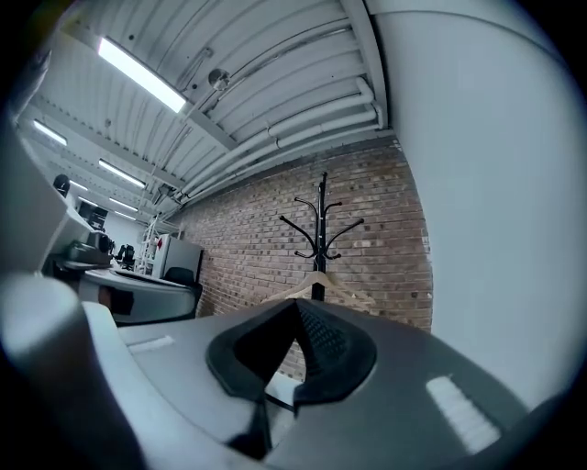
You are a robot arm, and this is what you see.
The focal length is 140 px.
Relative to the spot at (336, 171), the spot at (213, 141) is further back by 0.24m.
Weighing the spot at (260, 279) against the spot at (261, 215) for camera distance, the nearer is the spot at (260, 279).
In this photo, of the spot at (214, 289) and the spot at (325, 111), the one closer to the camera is the spot at (325, 111).
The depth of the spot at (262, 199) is 1.53m.
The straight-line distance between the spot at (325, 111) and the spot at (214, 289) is 2.19m.
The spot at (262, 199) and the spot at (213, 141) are 1.02m apart.
